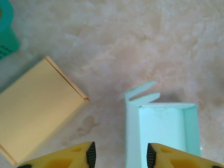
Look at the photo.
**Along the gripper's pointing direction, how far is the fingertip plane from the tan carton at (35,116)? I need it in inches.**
~5.2 in

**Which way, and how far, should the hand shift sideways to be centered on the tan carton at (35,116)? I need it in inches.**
left 5.4 in

